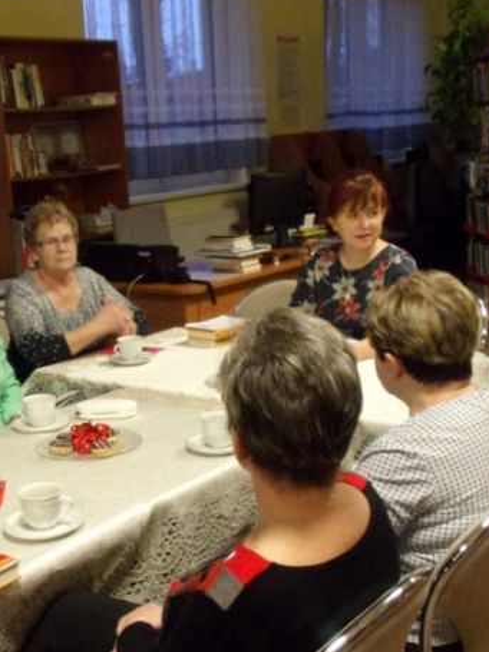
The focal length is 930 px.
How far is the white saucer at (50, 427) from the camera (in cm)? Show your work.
Opposite edges: (9, 427), (69, 420)
True span ~ 13.7 cm
Apparent span = sqrt((69 - 9)**2 + (427 - 420)**2) = 60 px
Depth = focal length * true span / apparent span = 930 * 13.7 / 60 = 212.3 cm
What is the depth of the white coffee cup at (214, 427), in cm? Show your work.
Opposite edges: (216, 409), (216, 450)
True span ~ 8.3 cm
Apparent span = 450 - 409 = 41 px
Depth = focal length * true span / apparent span = 930 * 8.3 / 41 = 188.3 cm
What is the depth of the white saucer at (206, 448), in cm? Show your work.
Opposite edges: (185, 443), (233, 452)
True span ~ 9.9 cm
Apparent span = sqrt((233 - 185)**2 + (452 - 443)**2) = 49 px
Depth = focal length * true span / apparent span = 930 * 9.9 / 49 = 187.9 cm
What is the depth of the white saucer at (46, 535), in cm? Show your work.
Opposite edges: (2, 530), (83, 523)
True span ~ 13.5 cm
Apparent span = sqrt((83 - 2)**2 + (530 - 523)**2) = 81 px
Depth = focal length * true span / apparent span = 930 * 13.5 / 81 = 155.0 cm
